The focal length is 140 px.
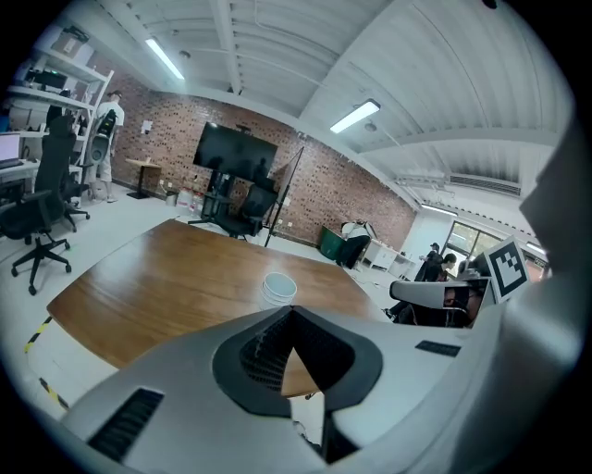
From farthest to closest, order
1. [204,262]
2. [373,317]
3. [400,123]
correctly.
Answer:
[400,123] → [373,317] → [204,262]

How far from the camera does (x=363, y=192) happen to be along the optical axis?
11.561 feet

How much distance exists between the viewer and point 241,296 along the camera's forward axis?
0.35 m

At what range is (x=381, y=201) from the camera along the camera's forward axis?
3.75 m

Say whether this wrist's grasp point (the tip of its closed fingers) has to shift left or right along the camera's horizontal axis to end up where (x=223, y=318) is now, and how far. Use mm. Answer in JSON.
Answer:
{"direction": "left", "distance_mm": 162}

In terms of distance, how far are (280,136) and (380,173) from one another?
2927 mm

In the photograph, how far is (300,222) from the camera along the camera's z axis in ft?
11.14

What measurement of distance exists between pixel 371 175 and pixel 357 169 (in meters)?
0.51

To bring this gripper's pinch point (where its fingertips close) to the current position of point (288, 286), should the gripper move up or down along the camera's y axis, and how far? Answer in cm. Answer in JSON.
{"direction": "down", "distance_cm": 7.3}

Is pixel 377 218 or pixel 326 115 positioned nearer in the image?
pixel 326 115

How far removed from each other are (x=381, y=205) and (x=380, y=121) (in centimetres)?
251.0

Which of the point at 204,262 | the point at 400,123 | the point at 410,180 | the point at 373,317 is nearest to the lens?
the point at 204,262

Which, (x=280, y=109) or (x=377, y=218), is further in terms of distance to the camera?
(x=377, y=218)

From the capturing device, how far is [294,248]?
10.024ft

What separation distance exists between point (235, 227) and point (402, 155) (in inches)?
146.64

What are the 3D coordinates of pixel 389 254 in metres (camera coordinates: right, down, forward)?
(3.050, 0.680, 3.847)

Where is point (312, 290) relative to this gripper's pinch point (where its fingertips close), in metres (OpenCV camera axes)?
(0.066, 0.168, 0.399)

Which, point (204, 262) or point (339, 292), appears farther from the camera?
point (339, 292)

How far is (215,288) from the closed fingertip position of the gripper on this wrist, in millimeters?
327

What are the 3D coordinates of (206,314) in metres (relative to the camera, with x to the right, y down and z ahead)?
(-0.189, 0.180, 0.252)

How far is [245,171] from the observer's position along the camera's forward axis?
6.736 feet

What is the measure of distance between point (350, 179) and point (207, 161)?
125.24 inches

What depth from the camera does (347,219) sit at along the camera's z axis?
3662mm

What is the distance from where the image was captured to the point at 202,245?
0.49 metres

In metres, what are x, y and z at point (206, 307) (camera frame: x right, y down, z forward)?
(-0.197, 0.173, 0.268)

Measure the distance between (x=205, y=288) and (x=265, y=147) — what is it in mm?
2267

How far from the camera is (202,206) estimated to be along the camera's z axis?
2410 millimetres
